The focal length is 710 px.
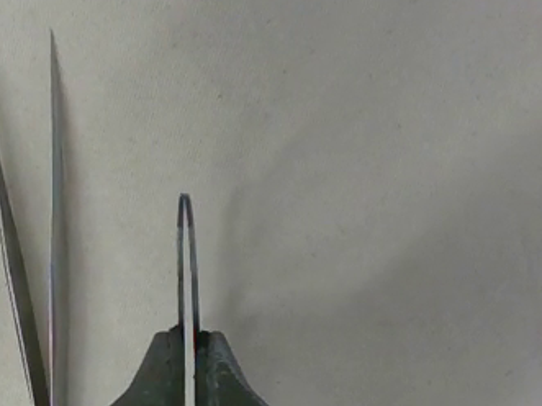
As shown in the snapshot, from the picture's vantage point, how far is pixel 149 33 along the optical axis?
0.155m

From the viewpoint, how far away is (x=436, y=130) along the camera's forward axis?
158mm

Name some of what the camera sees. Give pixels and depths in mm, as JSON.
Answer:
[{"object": "thin steel instrument", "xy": [185, 266], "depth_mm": 160}]

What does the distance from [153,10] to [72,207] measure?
0.153 feet

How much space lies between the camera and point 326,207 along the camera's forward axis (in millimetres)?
159

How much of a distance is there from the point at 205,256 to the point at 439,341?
0.056 meters

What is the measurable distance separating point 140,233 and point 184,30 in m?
0.045

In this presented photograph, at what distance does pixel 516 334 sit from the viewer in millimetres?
162

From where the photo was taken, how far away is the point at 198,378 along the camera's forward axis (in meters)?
0.111

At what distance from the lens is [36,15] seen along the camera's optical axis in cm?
15.5

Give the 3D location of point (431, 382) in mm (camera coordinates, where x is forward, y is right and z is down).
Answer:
(163, 36, 41)

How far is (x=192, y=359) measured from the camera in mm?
122

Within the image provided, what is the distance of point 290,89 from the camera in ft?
0.514

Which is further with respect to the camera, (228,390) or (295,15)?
(295,15)

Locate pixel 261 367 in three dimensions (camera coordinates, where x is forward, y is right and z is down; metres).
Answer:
(0.163, -0.003, 0.038)

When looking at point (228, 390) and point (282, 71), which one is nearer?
point (228, 390)

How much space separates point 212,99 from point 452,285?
67 millimetres
